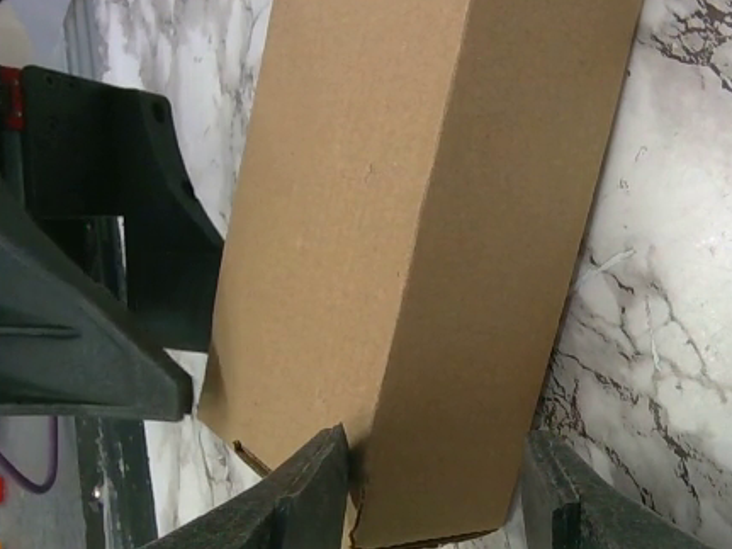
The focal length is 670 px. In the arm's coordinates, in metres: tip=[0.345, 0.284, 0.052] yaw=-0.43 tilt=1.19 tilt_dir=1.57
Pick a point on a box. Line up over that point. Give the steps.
Box: pixel (439, 87)
Where the gripper would land: (481, 440)
Offset right in the image ≈ 0.017 m (measured in the arm's xy plane; from this camera angle, the point appears left of the landing spot)
Offset up in the image ≈ 0.071 m
Image right, in the arm's axes = (cos(yaw), sin(yaw)) = (cos(-0.43), sin(-0.43)) = (0.909, -0.417)
Image up, in the arm's axes = (-sin(yaw), cos(yaw)) = (0.417, 0.909)
Move = offset right × image right + offset up × image up = 0.017 × (0.909, -0.417) + 0.071 × (0.417, 0.909) = (0.045, 0.057) m
Goal = tip + move = (0.345, 0.284) + (0.045, 0.057) = (0.390, 0.341) m
Distance to move = √(0.045² + 0.057²) = 0.073 m
Lined up before moving (within 0.02 m)? 0.073 ≥ 0.02, so no
